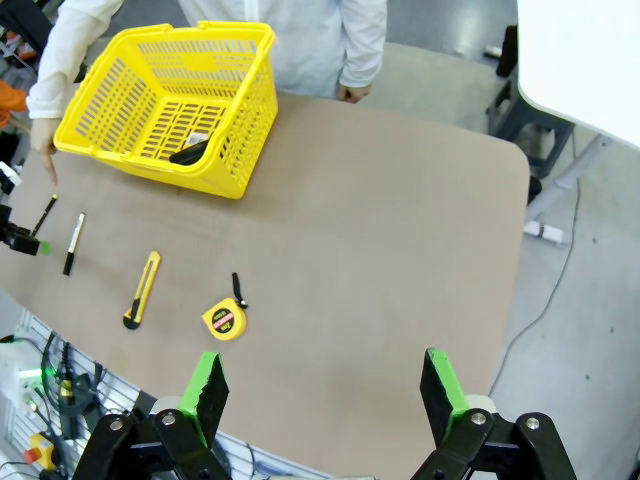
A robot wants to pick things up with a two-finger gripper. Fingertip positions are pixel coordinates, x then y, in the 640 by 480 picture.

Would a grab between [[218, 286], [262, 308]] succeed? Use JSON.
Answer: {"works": false, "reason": "slips"}

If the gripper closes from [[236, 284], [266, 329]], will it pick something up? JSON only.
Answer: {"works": false, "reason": "slips"}

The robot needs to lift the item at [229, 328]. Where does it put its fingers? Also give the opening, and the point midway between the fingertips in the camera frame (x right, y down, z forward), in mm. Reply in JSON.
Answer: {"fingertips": [[228, 346], [235, 293]], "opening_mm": 84, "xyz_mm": [-138, 109, 548]}

